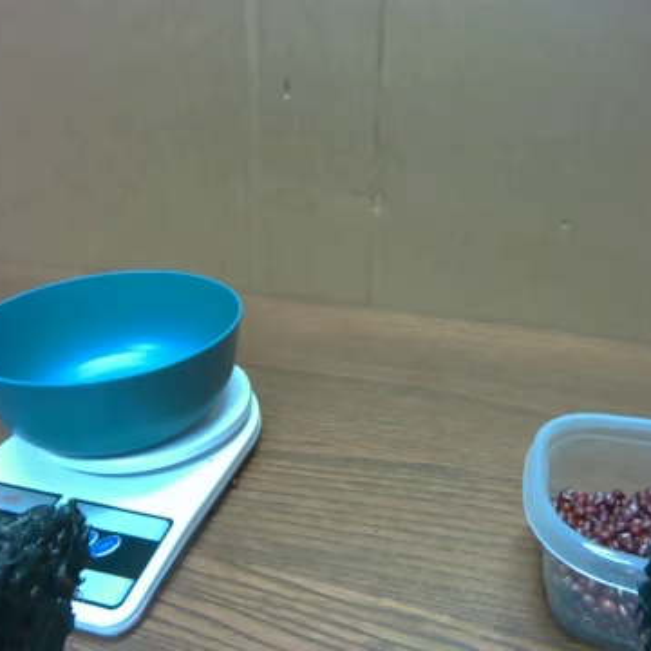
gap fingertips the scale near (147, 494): 285 millimeters.
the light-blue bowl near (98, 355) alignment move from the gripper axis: 207 millimeters left, then 132 millimeters down.
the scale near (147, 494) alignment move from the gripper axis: 132 millimeters left, then 160 millimeters down.
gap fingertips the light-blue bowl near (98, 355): 398 millimeters.
